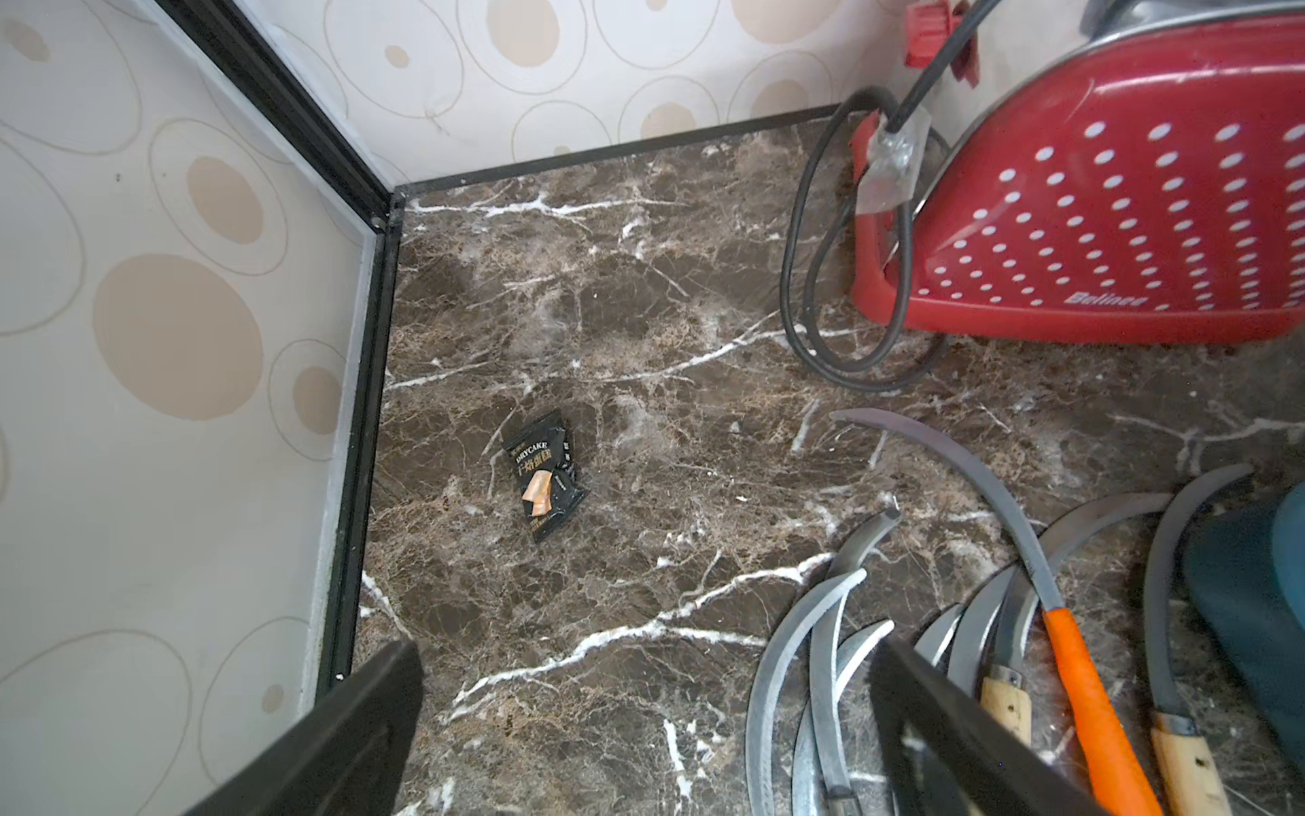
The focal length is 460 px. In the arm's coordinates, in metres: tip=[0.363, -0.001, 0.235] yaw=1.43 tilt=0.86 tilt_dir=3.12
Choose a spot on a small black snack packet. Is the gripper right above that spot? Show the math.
Small black snack packet: at (537, 449)
Going straight down, the gripper lands at: (696, 621)
Gap right in the image ≈ -0.111 m
Gap up in the image ≈ 0.111 m
Image right, in the arm's axes = (cos(yaw), sin(yaw)) = (cos(1.43), sin(1.43)) = (0.140, 0.990)
Image up, in the arm's axes = (-sin(yaw), cos(yaw)) = (-0.990, 0.140)
Move = gap right × image right + gap up × image up = -0.111 × (0.140, 0.990) + 0.111 × (-0.990, 0.140) = (-0.125, -0.094) m
Goal = tip + move = (0.363, -0.001) + (-0.125, -0.094) = (0.238, -0.095) m
Distance to move = √((-0.125)² + (-0.094)²) = 0.156 m
Lined up (within 0.02 m)? 0.156 ≥ 0.02, so no
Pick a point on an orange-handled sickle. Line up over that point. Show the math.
Orange-handled sickle: at (1121, 789)
Going straight down, the gripper lands at: (696, 621)
Gap right in the image ≈ 0.222 m
Gap up in the image ≈ -0.077 m
Image right, in the arm's axes = (cos(yaw), sin(yaw)) = (cos(1.43), sin(1.43)) = (0.140, 0.990)
Image up, in the arm's axes = (-sin(yaw), cos(yaw)) = (-0.990, 0.140)
Move = gap right × image right + gap up × image up = 0.222 × (0.140, 0.990) + (-0.077) × (-0.990, 0.140) = (0.107, 0.209) m
Goal = tip + move = (0.363, -0.001) + (0.107, 0.209) = (0.470, 0.208) m
Distance to move = √(0.107² + 0.209²) = 0.235 m
Lined up already (within 0.02 m)? 0.235 ≥ 0.02, so no
